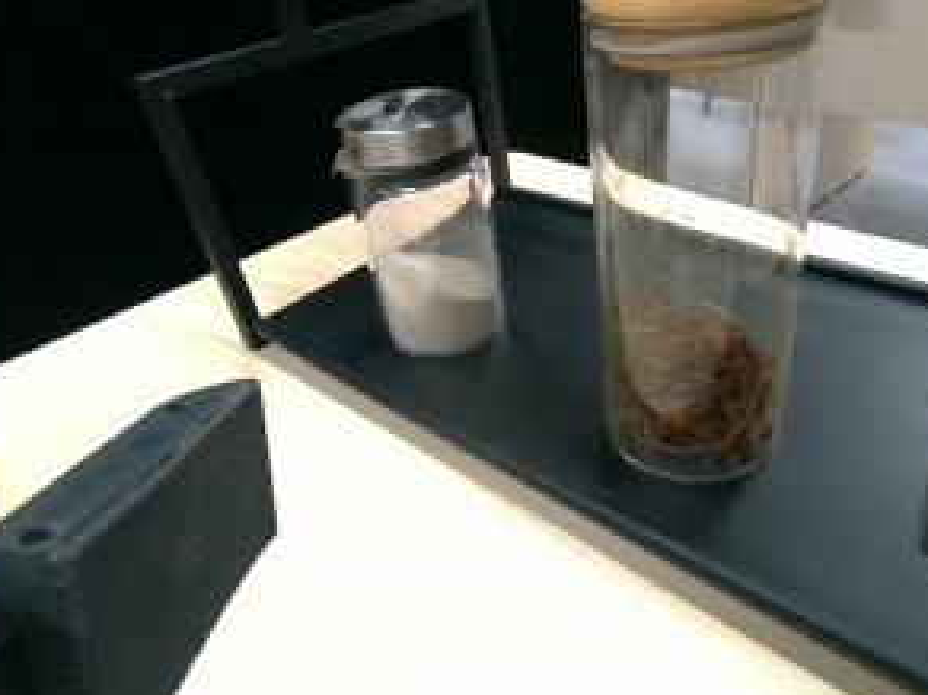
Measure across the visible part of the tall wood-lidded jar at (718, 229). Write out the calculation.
Real span ≈ 6.0 cm
Endpoints: (594, 229), (802, 229)
Span in pixels = 802 − 594 = 208 px
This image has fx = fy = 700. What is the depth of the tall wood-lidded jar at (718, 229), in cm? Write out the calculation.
Depth = focal length × real span / span in pixels = 700 × 6.0 / 208 = 20.2 cm
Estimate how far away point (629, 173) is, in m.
0.192
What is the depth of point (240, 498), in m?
0.086
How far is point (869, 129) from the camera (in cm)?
201.7
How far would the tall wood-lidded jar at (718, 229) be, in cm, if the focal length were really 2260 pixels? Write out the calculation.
Depth = focal length × real span / span in pixels = 2260 × 6.0 / 208 = 65.2 cm
